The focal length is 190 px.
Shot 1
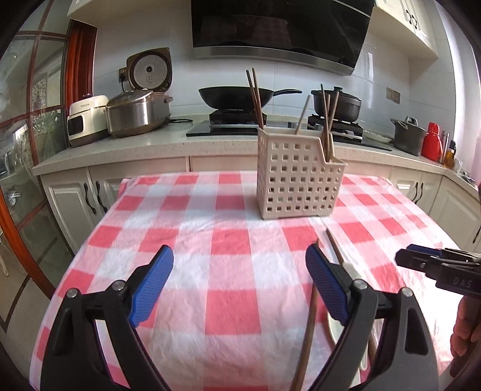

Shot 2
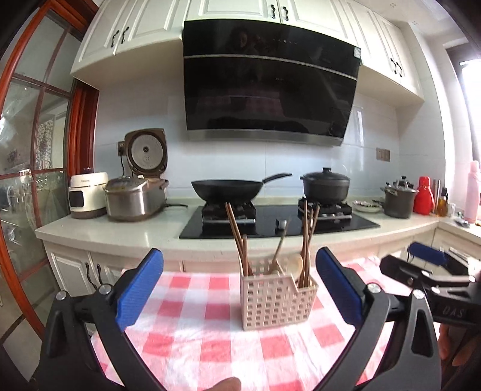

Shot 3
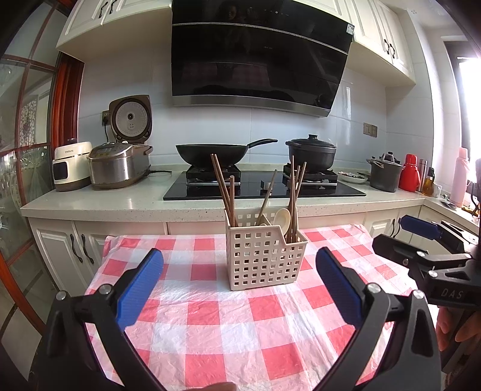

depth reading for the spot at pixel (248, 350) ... 8.2 inches
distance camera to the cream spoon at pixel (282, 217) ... 13.7 inches
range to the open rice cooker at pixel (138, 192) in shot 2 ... 27.0 inches
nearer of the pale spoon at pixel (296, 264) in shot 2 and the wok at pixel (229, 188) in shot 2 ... the pale spoon
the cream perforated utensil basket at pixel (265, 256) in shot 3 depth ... 12.3 inches
